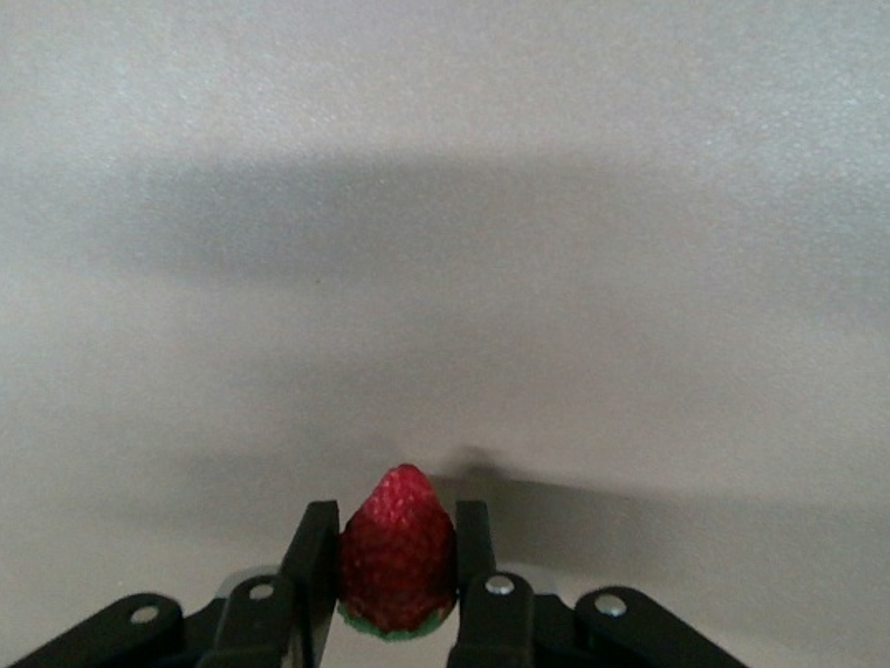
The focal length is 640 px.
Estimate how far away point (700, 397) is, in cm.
15.0
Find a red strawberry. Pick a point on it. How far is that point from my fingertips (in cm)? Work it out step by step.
Where the fingertips would meet: pixel (397, 538), depth ~ 16.4 cm
Red strawberry: pixel (396, 543), depth ~ 14.0 cm
Ahead = object depth - fingertip depth = 14.0 - 16.4 = -2.4 cm
Right of the fingertips ~ 0.1 cm
Down from the fingertips ~ -0.8 cm
Total distance = sqrt(ahead**2 + right**2 + down**2) = sqrt((-2.4)**2 + 0.1**2 + (-0.8)**2) = 2.5 cm
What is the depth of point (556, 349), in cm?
15.6
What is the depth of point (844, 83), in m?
0.13
